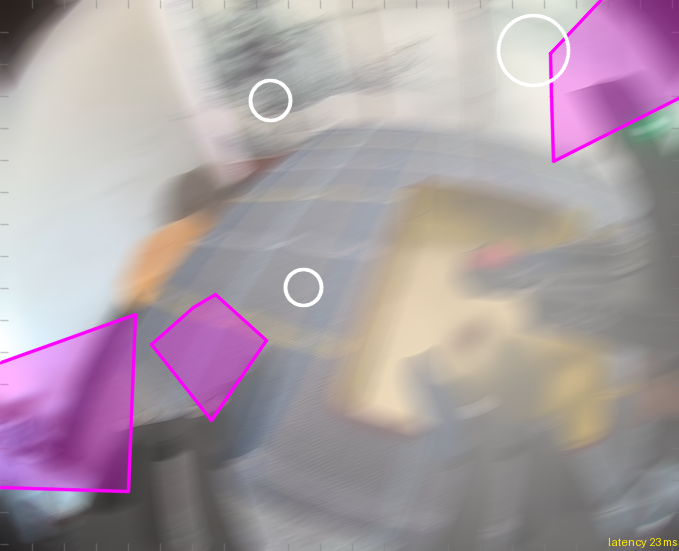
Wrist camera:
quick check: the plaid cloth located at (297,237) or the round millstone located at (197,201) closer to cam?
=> the plaid cloth
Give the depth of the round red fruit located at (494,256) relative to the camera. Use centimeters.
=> 15.0 cm
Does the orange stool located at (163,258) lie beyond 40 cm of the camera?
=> yes
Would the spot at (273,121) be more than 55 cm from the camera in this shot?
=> yes
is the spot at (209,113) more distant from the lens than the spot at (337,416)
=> yes
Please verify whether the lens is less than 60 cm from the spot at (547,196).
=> yes
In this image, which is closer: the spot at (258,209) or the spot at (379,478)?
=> the spot at (379,478)
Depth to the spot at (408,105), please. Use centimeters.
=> 84.1 cm
